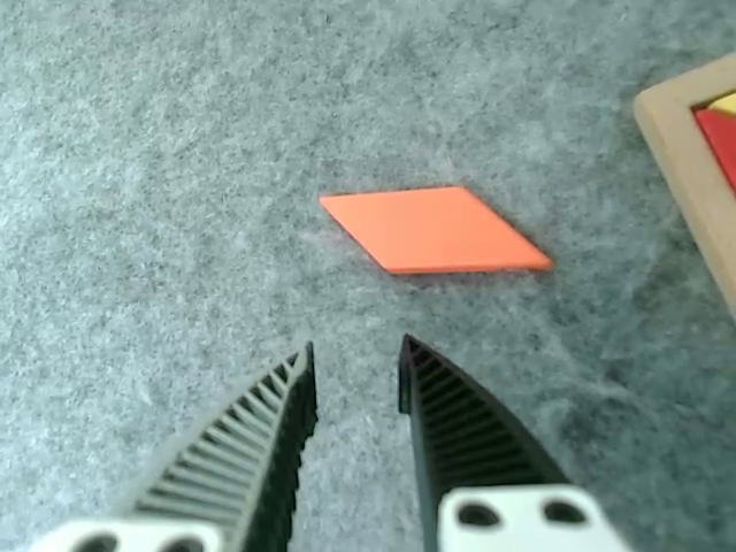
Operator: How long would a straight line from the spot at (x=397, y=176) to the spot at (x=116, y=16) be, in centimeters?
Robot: 15.5 centimeters
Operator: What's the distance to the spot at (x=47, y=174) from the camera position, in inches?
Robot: 8.6 inches
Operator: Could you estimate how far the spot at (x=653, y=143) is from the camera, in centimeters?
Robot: 14.0 centimeters
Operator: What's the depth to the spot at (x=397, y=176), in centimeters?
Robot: 16.4 centimeters
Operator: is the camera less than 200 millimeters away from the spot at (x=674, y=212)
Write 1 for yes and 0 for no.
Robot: 1
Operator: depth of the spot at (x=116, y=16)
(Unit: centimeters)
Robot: 22.4 centimeters
